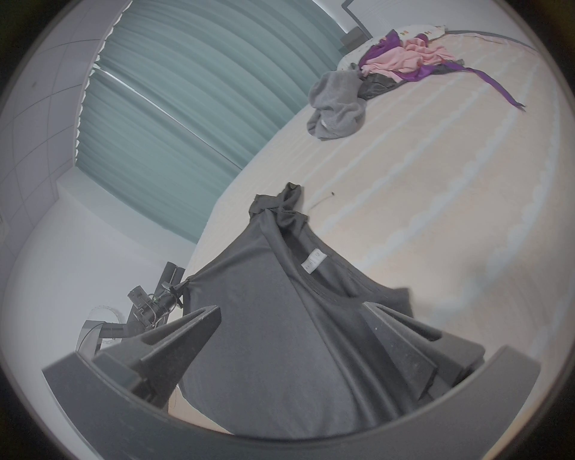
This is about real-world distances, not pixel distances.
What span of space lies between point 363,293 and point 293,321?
8.9cm

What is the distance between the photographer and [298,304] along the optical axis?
0.17 meters

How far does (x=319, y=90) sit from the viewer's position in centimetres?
30.1

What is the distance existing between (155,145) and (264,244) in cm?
197.6

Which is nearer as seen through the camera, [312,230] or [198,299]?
[312,230]

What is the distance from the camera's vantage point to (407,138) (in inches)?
6.76

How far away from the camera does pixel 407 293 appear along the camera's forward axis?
0.10 metres

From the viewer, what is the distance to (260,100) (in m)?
1.14

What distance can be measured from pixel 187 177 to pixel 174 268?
4.571 ft

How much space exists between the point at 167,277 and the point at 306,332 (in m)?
2.54

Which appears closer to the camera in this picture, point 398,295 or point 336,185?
point 398,295

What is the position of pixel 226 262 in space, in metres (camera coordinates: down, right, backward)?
(0.081, -0.153, -0.376)

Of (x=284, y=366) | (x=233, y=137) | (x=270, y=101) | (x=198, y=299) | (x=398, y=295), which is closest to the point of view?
(x=398, y=295)

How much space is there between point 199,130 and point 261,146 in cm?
65.6

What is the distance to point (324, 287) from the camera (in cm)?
14.5

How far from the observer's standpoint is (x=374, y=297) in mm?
117

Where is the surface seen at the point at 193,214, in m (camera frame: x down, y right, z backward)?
(-0.220, -1.341, -2.003)

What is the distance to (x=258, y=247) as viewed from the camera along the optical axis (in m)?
0.31

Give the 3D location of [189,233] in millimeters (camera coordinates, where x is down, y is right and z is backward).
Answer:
(45, -1578, -2249)

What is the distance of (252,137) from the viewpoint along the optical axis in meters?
1.38

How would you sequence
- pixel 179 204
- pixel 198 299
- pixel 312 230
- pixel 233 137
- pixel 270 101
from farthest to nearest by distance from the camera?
pixel 179 204 > pixel 233 137 > pixel 270 101 > pixel 198 299 > pixel 312 230

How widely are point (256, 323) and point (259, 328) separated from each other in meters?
0.01

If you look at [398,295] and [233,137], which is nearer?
[398,295]
